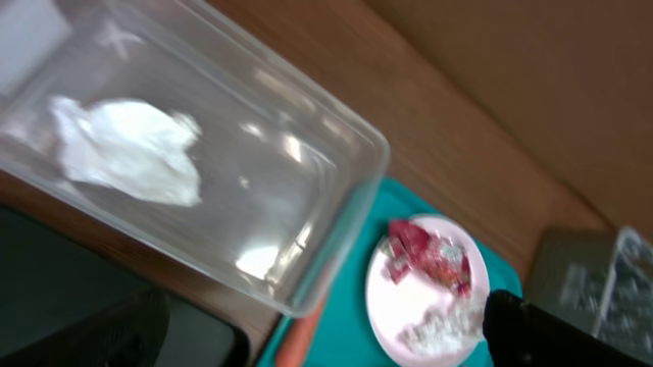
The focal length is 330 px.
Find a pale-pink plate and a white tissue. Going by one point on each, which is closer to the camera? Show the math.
Pale-pink plate: pixel (400, 302), depth ~ 40.7 cm
White tissue: pixel (128, 141), depth ~ 31.2 cm
Compare the depths: 31.2 < 40.7
Closer: white tissue
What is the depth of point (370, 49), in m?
0.459
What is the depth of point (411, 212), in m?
0.439
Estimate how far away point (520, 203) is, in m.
0.525
